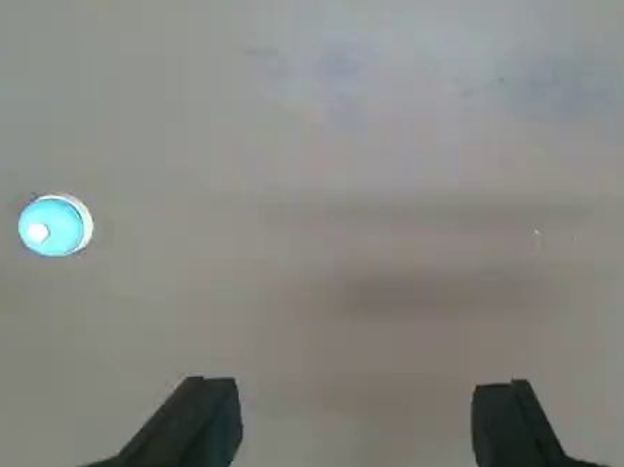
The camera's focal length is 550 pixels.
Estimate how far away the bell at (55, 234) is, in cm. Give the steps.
Physical span ≈ 6.1 cm
Edge pixels: (55, 195), (55, 256)
Apparent span = 256 - 195 = 61 px
Depth = focal length * physical span / apparent span = 550 * 6.1 / 61 = 55.0 cm
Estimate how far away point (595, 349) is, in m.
0.585
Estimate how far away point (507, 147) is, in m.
0.542
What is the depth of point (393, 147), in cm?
54.4
